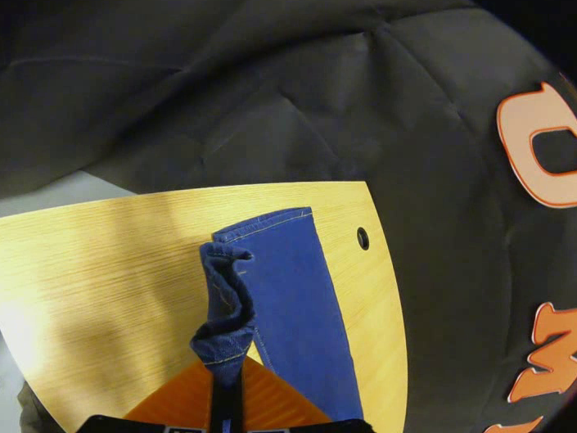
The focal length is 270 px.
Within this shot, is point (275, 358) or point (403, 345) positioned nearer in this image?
point (275, 358)

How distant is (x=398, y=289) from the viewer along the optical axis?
0.721m

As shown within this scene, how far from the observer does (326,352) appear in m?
0.408

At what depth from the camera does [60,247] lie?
0.182 meters

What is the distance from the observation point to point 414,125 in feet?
1.871

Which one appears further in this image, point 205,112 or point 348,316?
point 205,112

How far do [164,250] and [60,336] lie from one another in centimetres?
16.0

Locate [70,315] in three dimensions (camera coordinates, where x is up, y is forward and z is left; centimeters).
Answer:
(-10.3, 16.7, 20.3)

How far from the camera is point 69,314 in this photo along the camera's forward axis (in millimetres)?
166

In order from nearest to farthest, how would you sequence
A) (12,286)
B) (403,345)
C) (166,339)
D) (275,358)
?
1. (12,286)
2. (166,339)
3. (275,358)
4. (403,345)

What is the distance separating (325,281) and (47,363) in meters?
0.442

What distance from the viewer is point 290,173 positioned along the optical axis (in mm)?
896

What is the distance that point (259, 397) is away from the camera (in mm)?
84

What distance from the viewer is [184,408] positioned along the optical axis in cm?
6.7

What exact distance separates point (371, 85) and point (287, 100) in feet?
0.841

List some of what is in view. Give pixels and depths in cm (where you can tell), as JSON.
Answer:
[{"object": "table", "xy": [93, 276], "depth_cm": 19.9}, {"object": "bunched cuff", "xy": [224, 309]}, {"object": "jeans", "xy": [295, 299], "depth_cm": 38.8}]

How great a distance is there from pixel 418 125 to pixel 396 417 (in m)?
1.038

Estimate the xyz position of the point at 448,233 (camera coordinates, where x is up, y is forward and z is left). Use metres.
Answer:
(-0.032, 0.582, -0.413)
